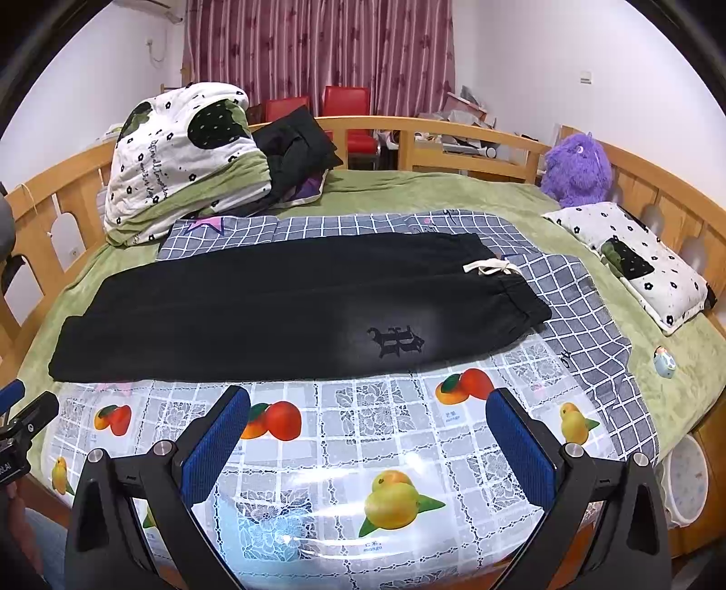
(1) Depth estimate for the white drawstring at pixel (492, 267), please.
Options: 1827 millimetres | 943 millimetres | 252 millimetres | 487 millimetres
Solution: 487 millimetres
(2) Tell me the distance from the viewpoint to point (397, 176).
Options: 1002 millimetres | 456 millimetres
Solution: 1002 millimetres
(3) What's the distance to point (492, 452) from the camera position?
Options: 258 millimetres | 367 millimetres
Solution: 258 millimetres
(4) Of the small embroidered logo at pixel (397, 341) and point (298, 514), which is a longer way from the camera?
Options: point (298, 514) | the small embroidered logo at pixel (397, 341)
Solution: the small embroidered logo at pixel (397, 341)
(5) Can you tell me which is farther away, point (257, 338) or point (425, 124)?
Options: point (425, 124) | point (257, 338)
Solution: point (425, 124)
